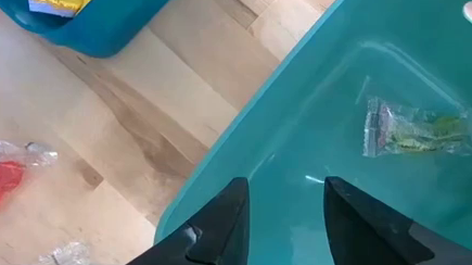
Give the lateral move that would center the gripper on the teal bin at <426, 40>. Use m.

The TCP must translate sideways to align with the teal bin at <426, 40>, by 0.089 m right.

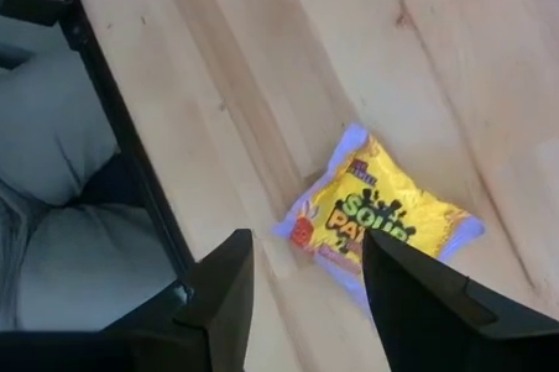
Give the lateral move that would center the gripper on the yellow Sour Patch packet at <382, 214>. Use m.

The TCP must translate sideways to align with the yellow Sour Patch packet at <382, 214>, by 0.038 m right.

